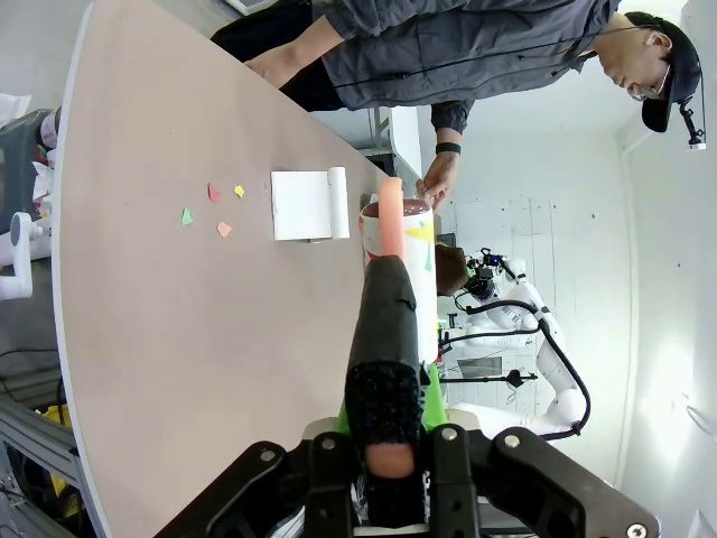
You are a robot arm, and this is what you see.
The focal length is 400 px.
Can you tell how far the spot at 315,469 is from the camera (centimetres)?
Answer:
The camera is 9 centimeters from the spot at 315,469.
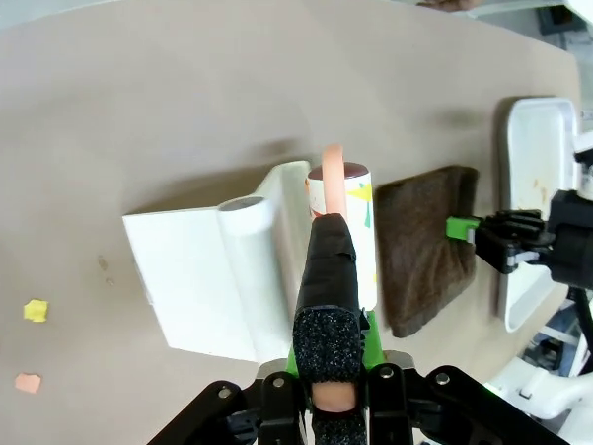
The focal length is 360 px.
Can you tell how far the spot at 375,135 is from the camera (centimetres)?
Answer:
The camera is 31 centimeters from the spot at 375,135.
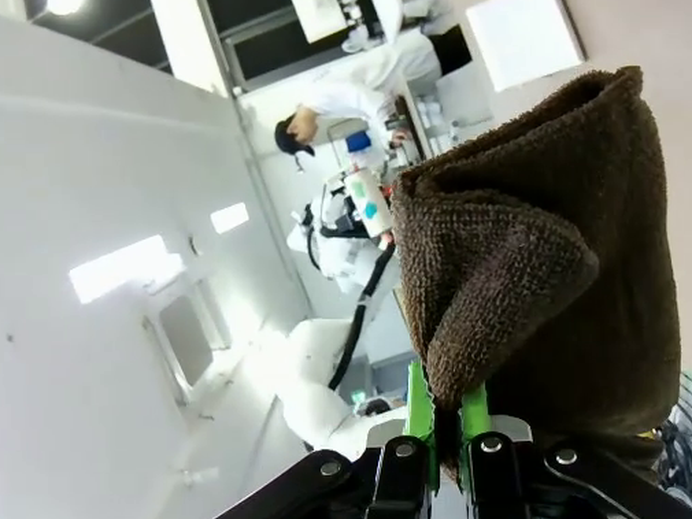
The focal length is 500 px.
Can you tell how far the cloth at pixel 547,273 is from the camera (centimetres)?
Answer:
The camera is 11 centimeters from the cloth at pixel 547,273.
